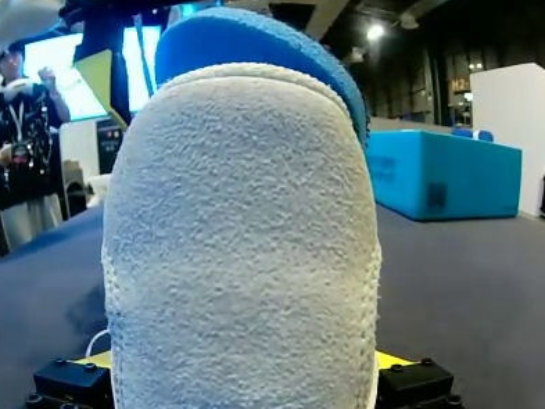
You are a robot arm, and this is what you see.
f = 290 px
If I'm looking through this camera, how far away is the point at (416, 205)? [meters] about 0.43 m
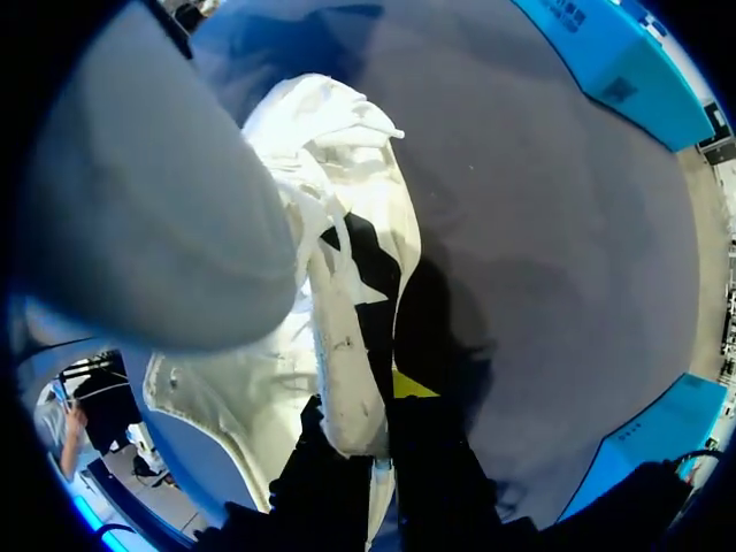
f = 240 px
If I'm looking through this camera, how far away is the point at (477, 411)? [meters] about 0.16 m
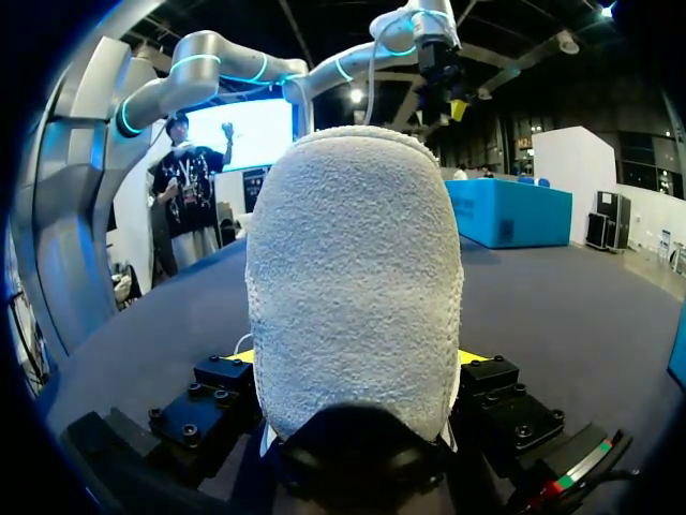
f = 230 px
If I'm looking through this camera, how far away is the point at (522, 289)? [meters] about 0.23 m
